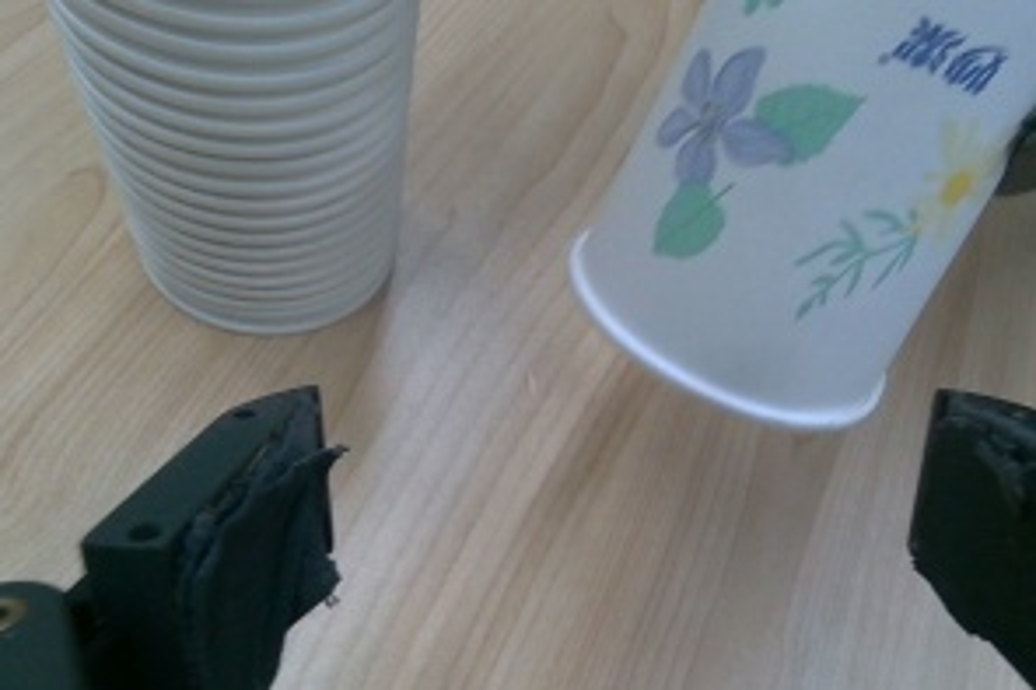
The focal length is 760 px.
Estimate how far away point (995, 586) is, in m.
0.072
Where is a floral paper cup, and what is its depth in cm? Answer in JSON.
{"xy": [810, 173], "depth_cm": 10.4}
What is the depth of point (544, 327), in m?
0.230
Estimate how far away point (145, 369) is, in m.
0.195
